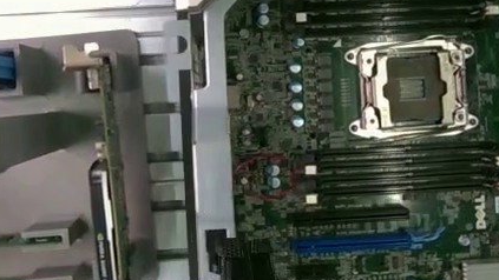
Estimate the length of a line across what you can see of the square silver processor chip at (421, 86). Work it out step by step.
True size ≈ 8.2 cm
Opposite edges: (361, 90), (464, 84)
Apparent size = √((464 − 361)² + (90 − 84)²) = 103 px
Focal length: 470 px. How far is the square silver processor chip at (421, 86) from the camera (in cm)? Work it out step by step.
Distance = focal length × true size / apparent size = 470 × 8.2 / 103 = 37.4 cm
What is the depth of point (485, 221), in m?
0.361
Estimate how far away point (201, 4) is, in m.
0.219
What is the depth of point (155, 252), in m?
0.372
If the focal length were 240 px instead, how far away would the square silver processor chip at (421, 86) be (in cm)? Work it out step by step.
Distance = focal length × true size / apparent size = 240 × 8.2 / 103 = 19.1 cm
